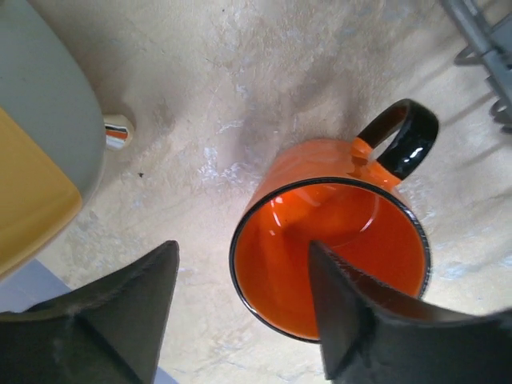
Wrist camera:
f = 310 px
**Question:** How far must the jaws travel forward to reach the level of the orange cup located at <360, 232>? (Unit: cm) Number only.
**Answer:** 3.7

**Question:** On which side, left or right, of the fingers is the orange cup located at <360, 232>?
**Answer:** right

